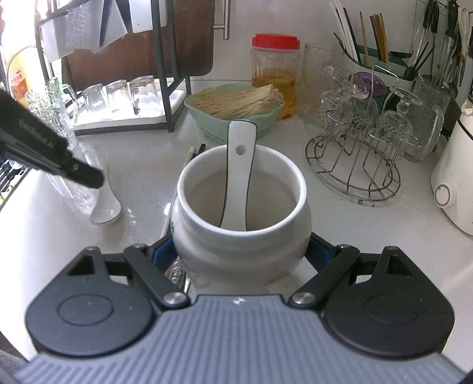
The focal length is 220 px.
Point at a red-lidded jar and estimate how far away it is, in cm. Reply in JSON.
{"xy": [275, 68], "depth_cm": 36.9}
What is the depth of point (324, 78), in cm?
34.1
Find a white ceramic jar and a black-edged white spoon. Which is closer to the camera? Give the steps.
White ceramic jar: at (207, 233), depth ~ 8.2 cm
Black-edged white spoon: at (239, 165), depth ~ 11.3 cm
Depths: 8.2 < 11.3
Answer: white ceramic jar
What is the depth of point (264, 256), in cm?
8.6
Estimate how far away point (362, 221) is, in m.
0.244
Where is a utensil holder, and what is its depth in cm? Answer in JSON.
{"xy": [372, 59], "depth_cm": 33.6}
